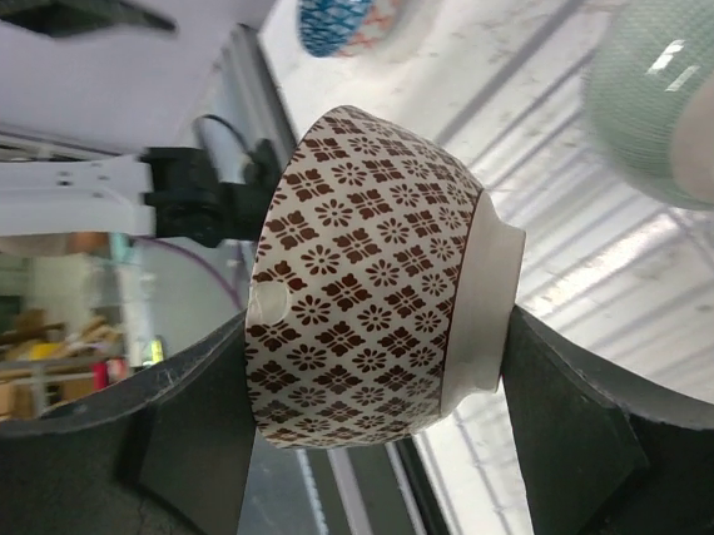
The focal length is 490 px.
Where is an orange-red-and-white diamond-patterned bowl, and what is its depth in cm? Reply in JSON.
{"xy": [387, 267], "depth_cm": 12.1}
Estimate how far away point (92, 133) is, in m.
0.76
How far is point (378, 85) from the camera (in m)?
0.46
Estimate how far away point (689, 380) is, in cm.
26.0
